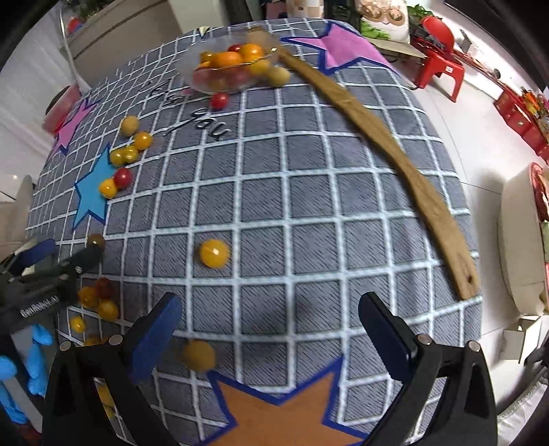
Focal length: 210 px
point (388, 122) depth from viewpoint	174 millimeters.
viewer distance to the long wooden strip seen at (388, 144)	160 millimeters.
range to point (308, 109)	189 millimeters.
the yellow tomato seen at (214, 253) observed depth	148 millimeters.
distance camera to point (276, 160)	177 millimeters.
